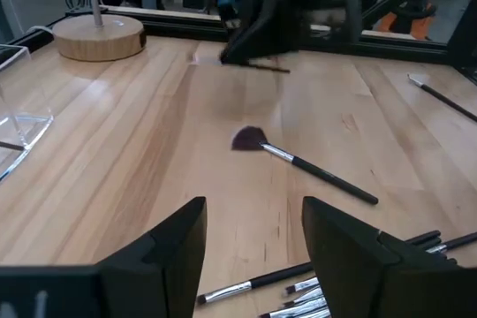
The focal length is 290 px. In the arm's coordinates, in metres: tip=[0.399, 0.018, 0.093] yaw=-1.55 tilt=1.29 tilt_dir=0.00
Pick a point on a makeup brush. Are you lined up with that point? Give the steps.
Makeup brush: at (250, 140)
Going straight down, the gripper lands: below the image
Gap right in the image ≈ 0.017 m
Gap up in the image ≈ 0.185 m
Image right, in the arm's axes = (cos(yaw), sin(yaw)) = (cos(-1.55), sin(-1.55)) = (0.021, -1.000)
Image up, in the arm's axes = (-sin(yaw), cos(yaw)) = (1.000, 0.021)
Move = gap right × image right + gap up × image up = 0.017 × (0.021, -1.000) + 0.185 × (1.000, 0.021) = (0.185, -0.013) m
Target = tip + move = (0.399, 0.018) + (0.185, -0.013) = (0.584, 0.005) m
Distance to move = √(0.185² + (-0.013)²) = 0.185 m
Lined up (within 0.02 m)? 0.185 ≥ 0.02, so no
